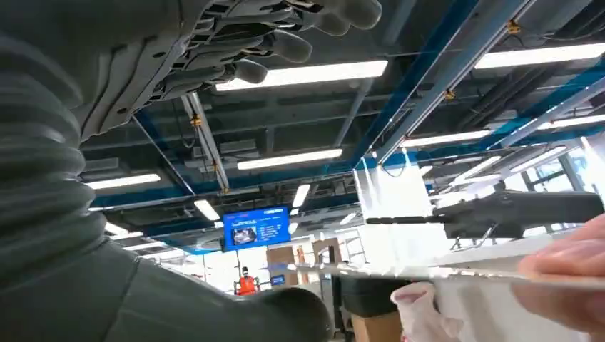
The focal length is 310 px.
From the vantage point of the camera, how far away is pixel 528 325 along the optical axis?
545mm

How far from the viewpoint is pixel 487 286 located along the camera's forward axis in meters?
0.644

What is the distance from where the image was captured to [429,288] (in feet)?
2.236

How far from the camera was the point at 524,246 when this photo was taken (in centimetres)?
33.1
